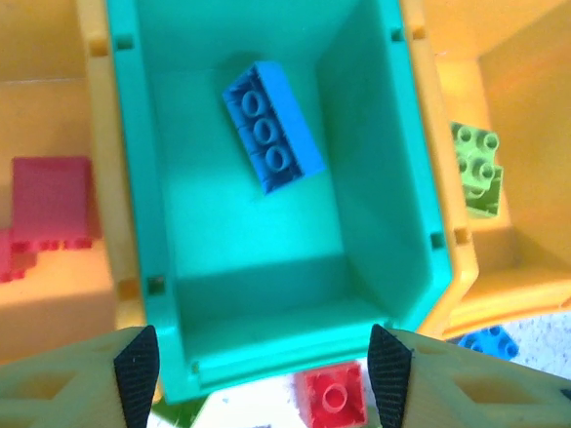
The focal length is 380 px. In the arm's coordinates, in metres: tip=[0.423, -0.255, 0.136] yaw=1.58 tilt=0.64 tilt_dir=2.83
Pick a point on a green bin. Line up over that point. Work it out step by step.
Green bin: pixel (240, 297)
Spot straight below the gripper: (216, 298)
Error right in the picture ≈ 0.014 m
Error up in the picture ≈ 0.000 m
Picture right, in the arm's axes = (cos(yaw), sin(yaw)) = (cos(1.58), sin(1.58)) = (-0.009, 1.000)
Picture up, in the arm's axes = (-sin(yaw), cos(yaw)) = (-1.000, -0.009)
Move = error right × picture right + error up × picture up = 0.014 × (-0.009, 1.000) + 0.000 × (-1.000, -0.009) = (0.000, 0.014) m
New position = tip + move = (0.423, -0.255) + (0.000, 0.014) = (0.423, -0.241) m
Distance to move = √(0.000² + 0.014²) = 0.014 m
Lined up already (within 0.02 m)? 0.014 < 0.02, so yes
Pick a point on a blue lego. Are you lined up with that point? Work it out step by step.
Blue lego: pixel (273, 125)
Spot straight below the gripper: (216, 298)
Error right in the picture ≈ 0.025 m
Error up in the picture ≈ 0.090 m
Picture right, in the arm's axes = (cos(yaw), sin(yaw)) = (cos(1.58), sin(1.58)) = (-0.009, 1.000)
Picture up, in the arm's axes = (-sin(yaw), cos(yaw)) = (-1.000, -0.009)
Move = error right × picture right + error up × picture up = 0.025 × (-0.009, 1.000) + 0.090 × (-1.000, -0.009) = (-0.090, 0.024) m
New position = tip + move = (0.423, -0.255) + (-0.090, 0.024) = (0.333, -0.231) m
Distance to move = √((-0.090)² + 0.024²) = 0.093 m
Lined up (within 0.02 m)? 0.093 ≥ 0.02, so no
